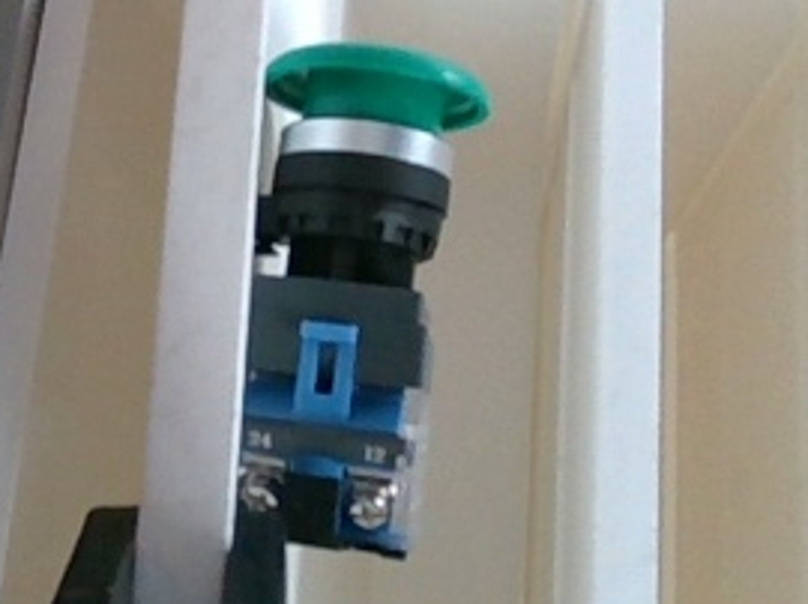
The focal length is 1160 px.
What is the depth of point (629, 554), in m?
0.228
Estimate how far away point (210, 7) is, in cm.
16.1
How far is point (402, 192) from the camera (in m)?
0.177
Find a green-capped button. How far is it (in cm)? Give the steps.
Location: (324, 79)
Edge pixels: (374, 121), (384, 47)
Size in the image = √((384 - 374)² + (121 - 47)²) = 75 px
Physical size ≈ 1.1 cm
Depth = focal length × physical size / size in the image = 1160 × 1.1 / 75 = 17.0 cm
